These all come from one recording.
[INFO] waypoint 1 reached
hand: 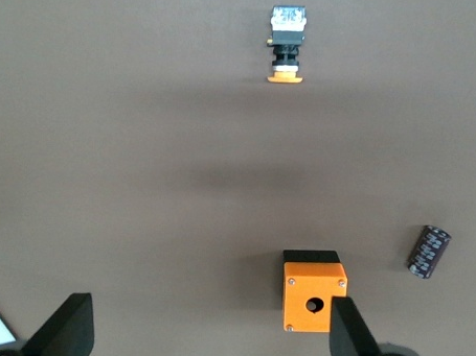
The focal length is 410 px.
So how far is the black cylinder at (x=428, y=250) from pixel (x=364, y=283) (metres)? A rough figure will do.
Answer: 0.10
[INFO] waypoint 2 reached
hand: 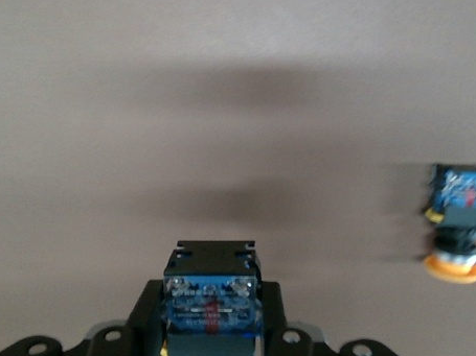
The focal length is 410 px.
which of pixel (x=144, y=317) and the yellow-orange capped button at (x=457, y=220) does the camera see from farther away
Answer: yellow-orange capped button at (x=457, y=220)
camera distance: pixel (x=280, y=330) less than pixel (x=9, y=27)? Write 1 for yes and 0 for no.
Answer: 1
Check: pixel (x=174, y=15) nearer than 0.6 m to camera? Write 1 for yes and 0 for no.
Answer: 1
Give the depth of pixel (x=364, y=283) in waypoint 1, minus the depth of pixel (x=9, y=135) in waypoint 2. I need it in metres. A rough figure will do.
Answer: 0.24
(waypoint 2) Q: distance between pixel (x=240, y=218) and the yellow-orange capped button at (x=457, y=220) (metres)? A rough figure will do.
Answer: 0.16
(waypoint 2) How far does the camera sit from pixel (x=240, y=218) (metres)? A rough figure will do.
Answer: 0.32
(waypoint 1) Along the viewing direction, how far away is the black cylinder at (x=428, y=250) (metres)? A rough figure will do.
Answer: 0.50
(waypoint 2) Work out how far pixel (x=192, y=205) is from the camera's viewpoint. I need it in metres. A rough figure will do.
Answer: 0.32
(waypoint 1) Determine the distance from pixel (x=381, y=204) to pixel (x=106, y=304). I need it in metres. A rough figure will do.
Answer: 0.40
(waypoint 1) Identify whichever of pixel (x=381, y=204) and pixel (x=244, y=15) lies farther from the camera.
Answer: pixel (x=381, y=204)
